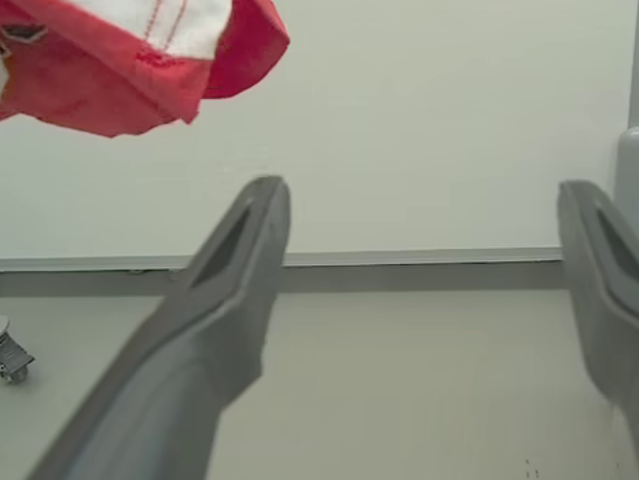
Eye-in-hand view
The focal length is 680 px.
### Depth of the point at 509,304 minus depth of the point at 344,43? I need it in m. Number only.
0.139

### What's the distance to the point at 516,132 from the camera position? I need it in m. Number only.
0.708

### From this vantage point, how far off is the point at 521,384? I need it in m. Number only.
0.726

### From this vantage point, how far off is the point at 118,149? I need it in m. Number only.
0.805

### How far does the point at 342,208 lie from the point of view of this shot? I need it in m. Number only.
0.803

